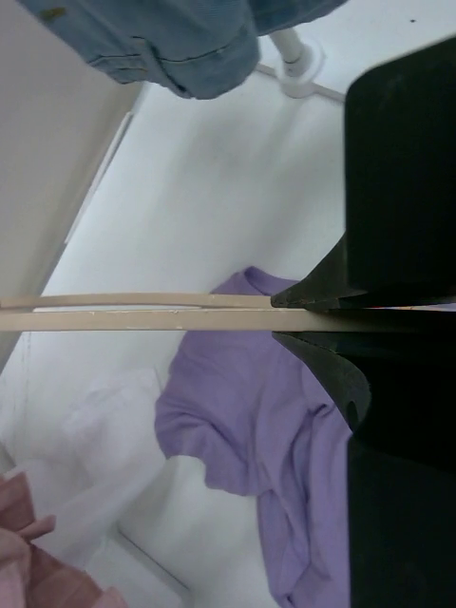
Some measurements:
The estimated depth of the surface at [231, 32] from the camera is twenty-three centimetres.
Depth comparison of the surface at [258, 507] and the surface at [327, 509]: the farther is the surface at [258, 507].
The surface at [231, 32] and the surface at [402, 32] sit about twenty-eight centimetres from each other.
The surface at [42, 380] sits sixty-six centimetres from the camera.
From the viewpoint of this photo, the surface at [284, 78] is forty-four centimetres away.
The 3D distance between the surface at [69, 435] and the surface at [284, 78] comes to sixty centimetres.
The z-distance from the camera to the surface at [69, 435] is sixty centimetres.
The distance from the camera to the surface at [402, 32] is forty centimetres.
